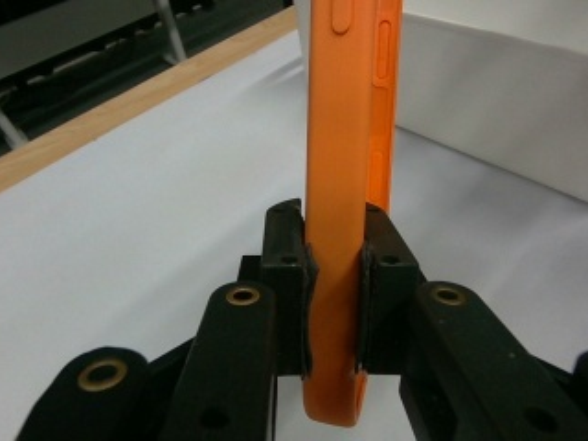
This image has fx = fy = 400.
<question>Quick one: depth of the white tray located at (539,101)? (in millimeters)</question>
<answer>About 234 millimeters.</answer>
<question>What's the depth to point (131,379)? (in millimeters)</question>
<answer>About 56 millimeters.</answer>
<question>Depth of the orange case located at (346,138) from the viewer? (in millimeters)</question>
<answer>About 79 millimeters.</answer>
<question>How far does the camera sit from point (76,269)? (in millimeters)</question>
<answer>About 268 millimeters.</answer>
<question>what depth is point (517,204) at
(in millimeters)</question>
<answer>About 264 millimeters.</answer>
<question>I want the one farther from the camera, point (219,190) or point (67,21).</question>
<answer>Point (67,21).</answer>
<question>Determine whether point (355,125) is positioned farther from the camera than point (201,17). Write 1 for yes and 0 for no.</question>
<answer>0</answer>
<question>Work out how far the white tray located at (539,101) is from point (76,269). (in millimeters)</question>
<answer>About 311 millimeters.</answer>
